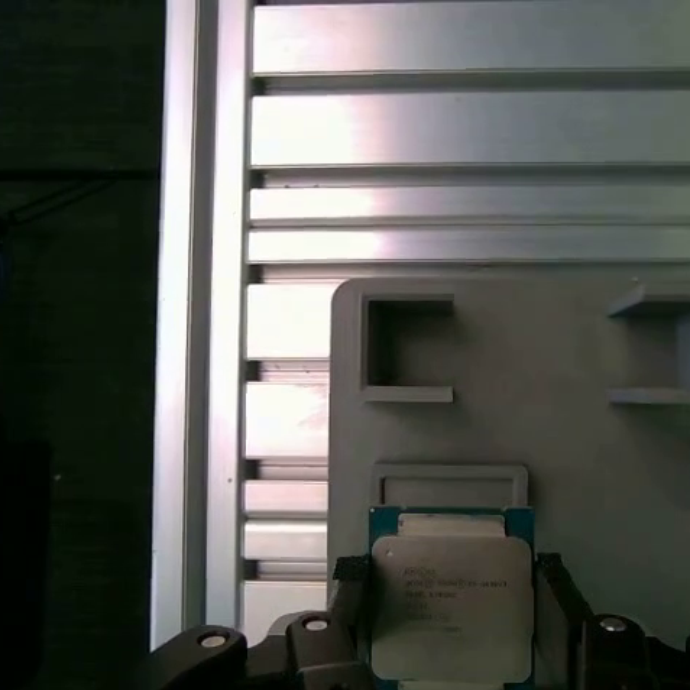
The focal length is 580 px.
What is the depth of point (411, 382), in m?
0.224
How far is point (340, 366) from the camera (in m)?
0.226
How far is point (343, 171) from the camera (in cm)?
23.9
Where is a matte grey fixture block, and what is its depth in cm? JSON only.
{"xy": [684, 326], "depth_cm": 21.3}
